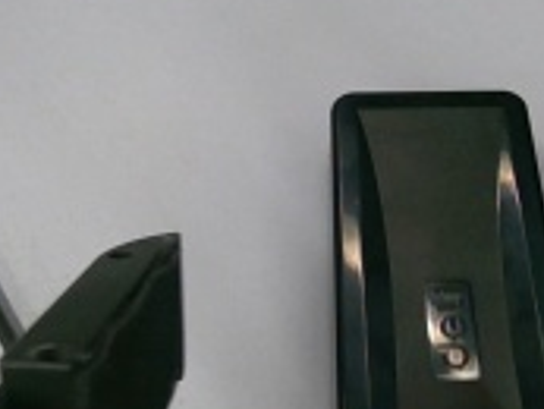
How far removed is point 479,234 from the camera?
0.148 meters

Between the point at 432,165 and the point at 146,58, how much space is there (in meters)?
0.105

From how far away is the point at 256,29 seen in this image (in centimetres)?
22.1

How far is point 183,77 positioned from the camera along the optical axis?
21.4 centimetres

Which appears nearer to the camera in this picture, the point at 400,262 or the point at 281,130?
the point at 400,262

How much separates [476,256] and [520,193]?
0.019 meters

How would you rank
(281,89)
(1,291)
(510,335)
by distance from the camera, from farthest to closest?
1. (281,89)
2. (1,291)
3. (510,335)

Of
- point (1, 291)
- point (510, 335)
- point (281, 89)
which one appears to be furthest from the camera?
point (281, 89)

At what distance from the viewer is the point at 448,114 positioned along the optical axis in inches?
6.42

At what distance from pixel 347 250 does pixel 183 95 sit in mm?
86

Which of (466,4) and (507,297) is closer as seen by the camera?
(507,297)

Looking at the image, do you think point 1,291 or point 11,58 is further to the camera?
point 11,58

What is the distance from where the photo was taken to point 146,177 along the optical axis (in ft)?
0.648

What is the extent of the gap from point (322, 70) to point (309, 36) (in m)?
0.014

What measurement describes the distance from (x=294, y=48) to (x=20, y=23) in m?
0.090

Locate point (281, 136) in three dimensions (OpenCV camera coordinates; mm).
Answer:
(3, -19, 200)

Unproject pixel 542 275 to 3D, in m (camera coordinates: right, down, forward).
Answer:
(0.058, 0.015, 0.142)

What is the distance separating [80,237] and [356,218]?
0.080 meters

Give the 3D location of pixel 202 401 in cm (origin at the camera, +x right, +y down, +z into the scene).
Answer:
(-1.6, 4.8, 16.5)

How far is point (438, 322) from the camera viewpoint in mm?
139

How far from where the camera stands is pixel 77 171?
7.90 inches

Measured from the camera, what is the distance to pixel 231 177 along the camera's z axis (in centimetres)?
19.5

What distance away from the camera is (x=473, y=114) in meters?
0.162
